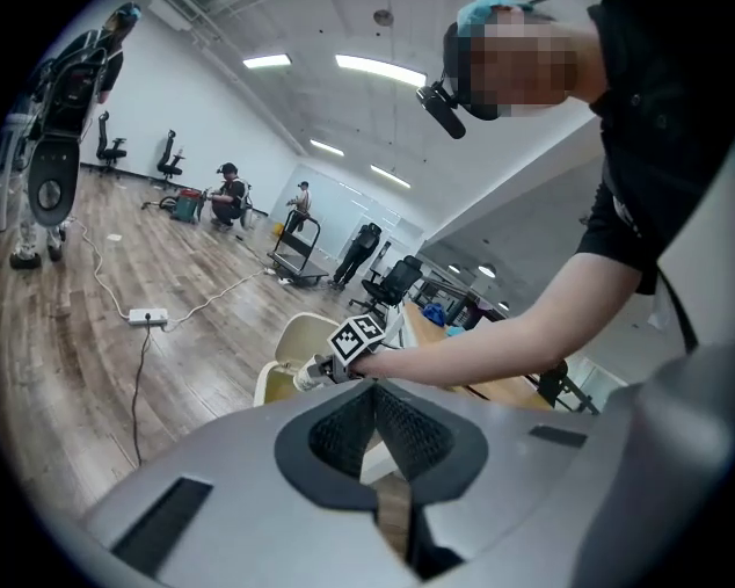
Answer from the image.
Prompt: For this image, determine the depth of the bin at pixel 286,347.
Response: about 0.52 metres

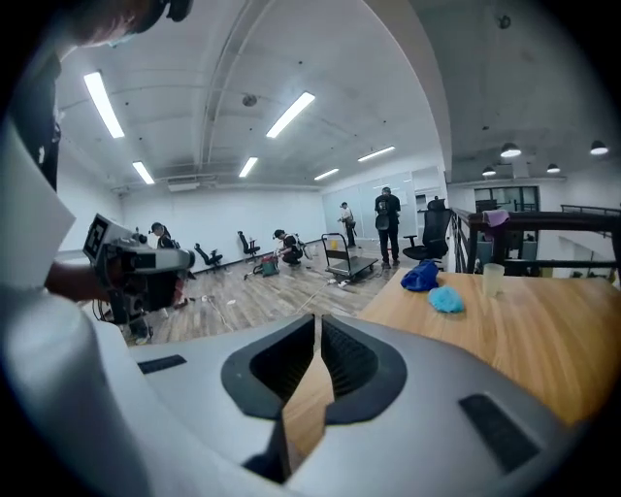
Prompt: For this image, determine the depth of the surface at 420,168.
Response: about 3.97 metres

